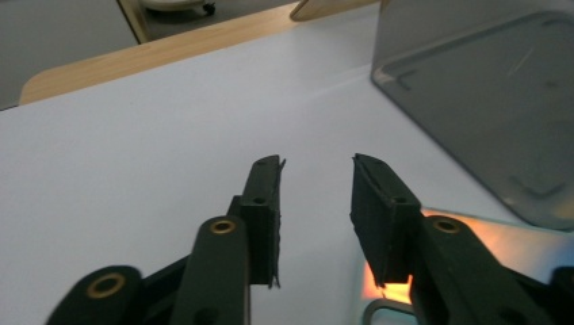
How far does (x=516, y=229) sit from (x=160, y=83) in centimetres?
27.2

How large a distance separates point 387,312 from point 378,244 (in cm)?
6.2

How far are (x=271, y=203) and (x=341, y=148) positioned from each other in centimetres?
12.4

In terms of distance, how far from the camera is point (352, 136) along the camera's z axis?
0.658ft

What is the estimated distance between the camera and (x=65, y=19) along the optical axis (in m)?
1.015

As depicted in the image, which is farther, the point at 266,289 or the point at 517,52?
the point at 517,52

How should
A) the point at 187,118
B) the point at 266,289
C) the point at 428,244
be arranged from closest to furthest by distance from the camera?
the point at 428,244 < the point at 266,289 < the point at 187,118

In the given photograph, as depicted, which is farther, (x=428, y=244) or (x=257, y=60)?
(x=257, y=60)

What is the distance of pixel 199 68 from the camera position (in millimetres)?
264

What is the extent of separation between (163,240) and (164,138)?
8.1cm

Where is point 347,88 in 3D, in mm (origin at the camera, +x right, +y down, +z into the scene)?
(47, -59, 232)

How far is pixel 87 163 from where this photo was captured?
202 mm

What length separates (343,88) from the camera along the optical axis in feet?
0.763

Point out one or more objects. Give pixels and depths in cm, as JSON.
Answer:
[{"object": "iridescent pastel phone case", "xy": [515, 247], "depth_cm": 14.3}]

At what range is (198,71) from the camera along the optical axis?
0.859 ft

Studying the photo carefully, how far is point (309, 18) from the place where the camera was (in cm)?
30.1

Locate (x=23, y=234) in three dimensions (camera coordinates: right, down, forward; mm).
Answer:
(-154, 42, 170)

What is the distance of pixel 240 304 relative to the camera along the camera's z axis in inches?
2.04
